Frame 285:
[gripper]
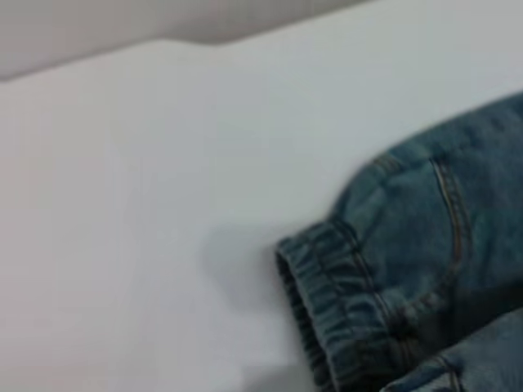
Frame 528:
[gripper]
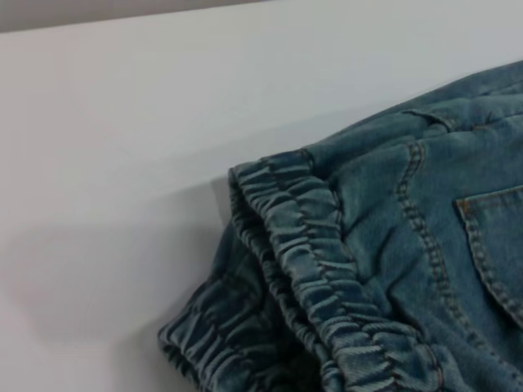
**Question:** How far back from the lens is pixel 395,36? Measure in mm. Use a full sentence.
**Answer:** The camera depth at pixel 395,36 is 363 mm.

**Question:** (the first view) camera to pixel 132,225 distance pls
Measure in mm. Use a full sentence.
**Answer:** In camera coordinates, pixel 132,225 has a depth of 329 mm.

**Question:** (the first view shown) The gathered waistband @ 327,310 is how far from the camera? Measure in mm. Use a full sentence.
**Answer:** The camera sees the gathered waistband @ 327,310 at a depth of 280 mm.

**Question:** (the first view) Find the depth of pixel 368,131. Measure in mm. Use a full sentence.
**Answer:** The camera is separated from pixel 368,131 by 352 mm.

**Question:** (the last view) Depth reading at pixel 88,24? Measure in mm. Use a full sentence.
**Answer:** Pixel 88,24 is at a depth of 297 mm.

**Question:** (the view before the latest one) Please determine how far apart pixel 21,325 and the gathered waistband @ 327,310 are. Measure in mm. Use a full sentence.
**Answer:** A straight line from pixel 21,325 to the gathered waistband @ 327,310 would be 182 mm long.

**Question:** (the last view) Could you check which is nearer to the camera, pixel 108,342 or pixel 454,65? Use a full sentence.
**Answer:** Comparing pixel 108,342 with pixel 454,65, the nearer to the camera is pixel 108,342.

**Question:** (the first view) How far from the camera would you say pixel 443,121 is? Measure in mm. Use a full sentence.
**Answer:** The z-distance from the camera to pixel 443,121 is 352 mm.

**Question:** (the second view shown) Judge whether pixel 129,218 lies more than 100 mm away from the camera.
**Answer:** Yes

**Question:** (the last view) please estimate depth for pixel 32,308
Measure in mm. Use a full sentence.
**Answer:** The range from the camera to pixel 32,308 is 212 mm.

